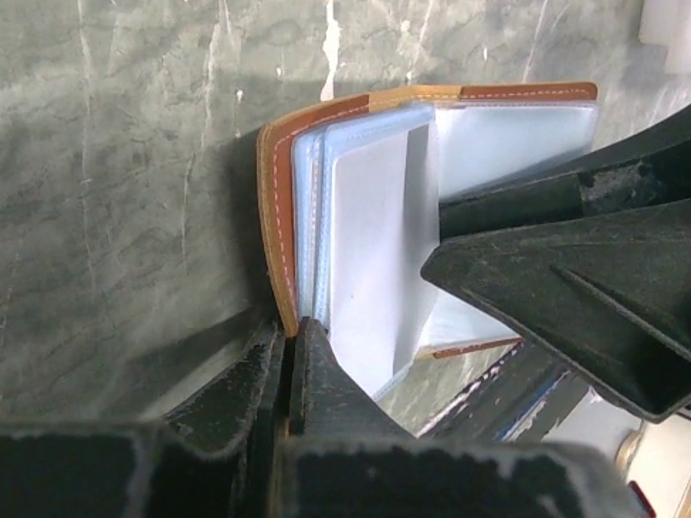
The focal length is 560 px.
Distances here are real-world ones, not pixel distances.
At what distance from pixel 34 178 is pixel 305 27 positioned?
0.249 feet

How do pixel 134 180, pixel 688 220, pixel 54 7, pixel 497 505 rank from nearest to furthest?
pixel 497 505 → pixel 54 7 → pixel 134 180 → pixel 688 220

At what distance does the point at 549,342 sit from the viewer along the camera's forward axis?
0.544 feet

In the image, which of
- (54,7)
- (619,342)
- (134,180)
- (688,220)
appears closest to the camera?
(54,7)

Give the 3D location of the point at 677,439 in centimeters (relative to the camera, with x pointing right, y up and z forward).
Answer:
(48.2, -26.2, 82.1)

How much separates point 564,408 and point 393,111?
0.357 metres

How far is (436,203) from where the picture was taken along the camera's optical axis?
183 mm

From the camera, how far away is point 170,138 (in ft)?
0.397

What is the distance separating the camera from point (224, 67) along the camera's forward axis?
0.126 metres

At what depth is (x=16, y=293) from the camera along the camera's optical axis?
0.105 m

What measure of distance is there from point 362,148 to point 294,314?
0.150 feet

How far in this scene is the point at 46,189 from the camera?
0.104 meters

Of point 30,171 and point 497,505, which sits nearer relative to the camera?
point 497,505

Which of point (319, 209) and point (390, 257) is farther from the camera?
point (390, 257)

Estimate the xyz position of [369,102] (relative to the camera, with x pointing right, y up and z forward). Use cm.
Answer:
(0.6, 4.2, 15.1)

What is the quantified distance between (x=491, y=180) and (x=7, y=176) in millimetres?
147

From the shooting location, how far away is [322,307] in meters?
0.150

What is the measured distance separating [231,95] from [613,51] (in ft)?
0.846

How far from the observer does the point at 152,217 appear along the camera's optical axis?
123 millimetres

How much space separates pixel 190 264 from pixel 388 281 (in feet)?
0.210

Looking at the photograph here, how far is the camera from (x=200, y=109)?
0.125 meters

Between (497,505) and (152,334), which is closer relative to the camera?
(497,505)

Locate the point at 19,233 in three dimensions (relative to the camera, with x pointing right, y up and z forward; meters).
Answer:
(-0.062, 0.005, 0.103)
